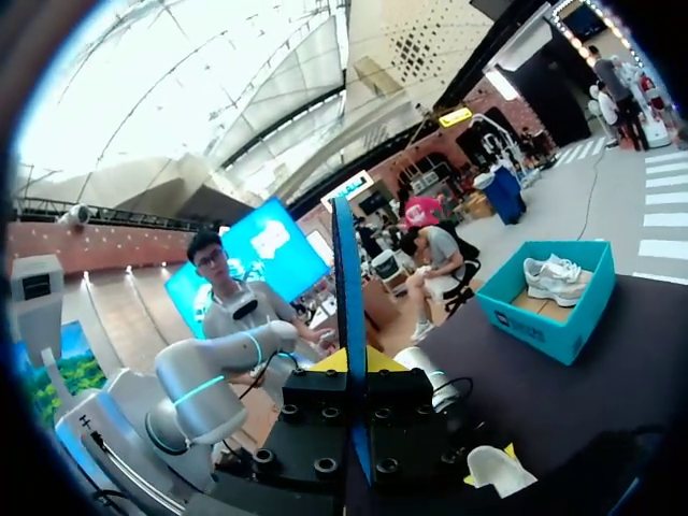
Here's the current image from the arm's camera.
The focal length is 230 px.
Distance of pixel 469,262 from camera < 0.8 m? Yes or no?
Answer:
No
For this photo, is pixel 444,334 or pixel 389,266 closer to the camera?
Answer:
pixel 444,334
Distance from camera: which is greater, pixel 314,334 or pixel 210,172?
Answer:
pixel 210,172
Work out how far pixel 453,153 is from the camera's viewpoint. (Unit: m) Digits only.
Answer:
5.7
